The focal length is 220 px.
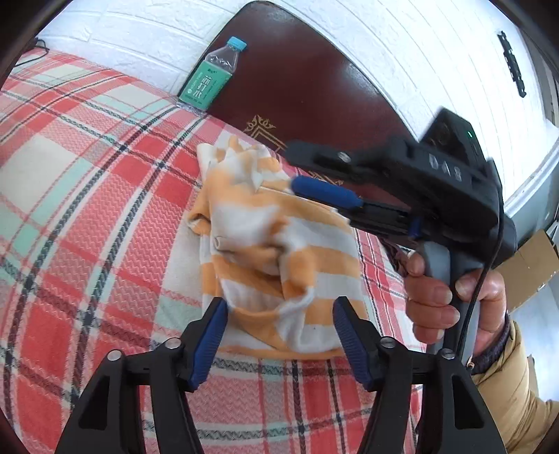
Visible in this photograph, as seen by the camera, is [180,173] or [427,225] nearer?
[427,225]

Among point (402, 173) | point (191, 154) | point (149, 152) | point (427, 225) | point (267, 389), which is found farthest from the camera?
point (191, 154)

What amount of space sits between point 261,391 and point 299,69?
0.41 metres

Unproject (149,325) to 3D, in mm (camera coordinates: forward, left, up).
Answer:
(106, 79, -48)

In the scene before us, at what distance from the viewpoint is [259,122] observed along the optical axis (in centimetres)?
33.3

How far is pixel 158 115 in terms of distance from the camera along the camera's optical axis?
22.0 centimetres

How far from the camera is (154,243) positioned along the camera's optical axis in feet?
0.46

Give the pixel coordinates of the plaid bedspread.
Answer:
(87,196)

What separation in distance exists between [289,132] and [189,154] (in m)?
0.20

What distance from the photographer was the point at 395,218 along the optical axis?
12.0 centimetres

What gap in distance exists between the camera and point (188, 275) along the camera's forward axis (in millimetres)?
144

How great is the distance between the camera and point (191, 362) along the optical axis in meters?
0.07

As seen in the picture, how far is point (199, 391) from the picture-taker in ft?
0.33

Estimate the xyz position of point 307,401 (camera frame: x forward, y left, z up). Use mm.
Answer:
(136, -21, -123)

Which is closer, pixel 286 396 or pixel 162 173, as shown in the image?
pixel 286 396

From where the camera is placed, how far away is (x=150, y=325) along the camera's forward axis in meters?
0.11

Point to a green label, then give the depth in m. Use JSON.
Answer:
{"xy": [210, 80], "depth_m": 0.248}

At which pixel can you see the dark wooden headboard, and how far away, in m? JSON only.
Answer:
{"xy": [300, 91], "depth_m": 0.294}

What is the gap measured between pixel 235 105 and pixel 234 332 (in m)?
0.35
